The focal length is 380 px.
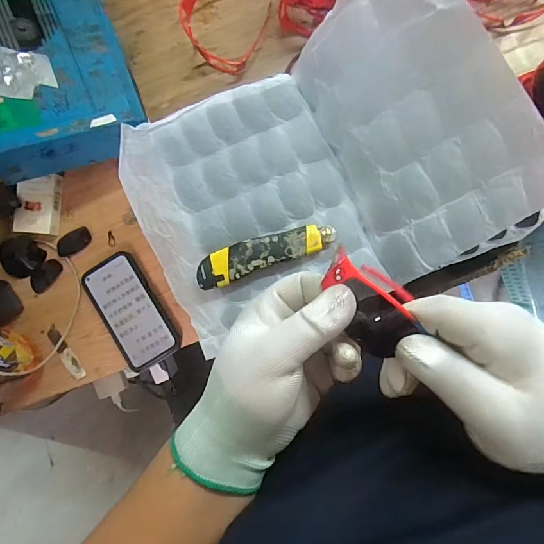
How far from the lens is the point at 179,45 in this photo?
1.874ft

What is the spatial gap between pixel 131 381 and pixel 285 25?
0.606m

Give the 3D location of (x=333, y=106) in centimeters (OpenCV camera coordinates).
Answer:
(6.8, -18.3, 41.7)

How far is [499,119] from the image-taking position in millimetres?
350

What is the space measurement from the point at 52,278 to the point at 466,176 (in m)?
0.567

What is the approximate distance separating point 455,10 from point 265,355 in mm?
331

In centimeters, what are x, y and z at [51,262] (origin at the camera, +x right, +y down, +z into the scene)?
(-33.1, -1.5, 56.7)

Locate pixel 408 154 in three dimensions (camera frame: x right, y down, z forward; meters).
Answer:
(0.142, -0.121, 0.392)

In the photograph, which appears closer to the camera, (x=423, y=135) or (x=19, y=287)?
(x=423, y=135)

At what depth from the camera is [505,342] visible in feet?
0.634

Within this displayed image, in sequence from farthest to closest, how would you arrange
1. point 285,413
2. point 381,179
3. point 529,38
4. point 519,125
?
point 529,38 → point 381,179 → point 519,125 → point 285,413

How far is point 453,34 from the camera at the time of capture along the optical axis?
0.330m

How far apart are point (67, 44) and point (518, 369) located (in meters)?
0.575

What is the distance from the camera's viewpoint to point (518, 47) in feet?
1.783

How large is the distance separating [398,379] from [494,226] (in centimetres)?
25.4

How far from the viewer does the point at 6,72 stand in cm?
44.9

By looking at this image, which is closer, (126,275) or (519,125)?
(519,125)

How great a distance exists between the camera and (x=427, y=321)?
0.209 metres

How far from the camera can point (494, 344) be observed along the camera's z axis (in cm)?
19.5

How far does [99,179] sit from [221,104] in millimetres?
259

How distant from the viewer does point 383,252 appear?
435mm

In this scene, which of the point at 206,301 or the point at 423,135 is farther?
the point at 206,301

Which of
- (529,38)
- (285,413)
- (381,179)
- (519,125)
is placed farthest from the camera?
(529,38)
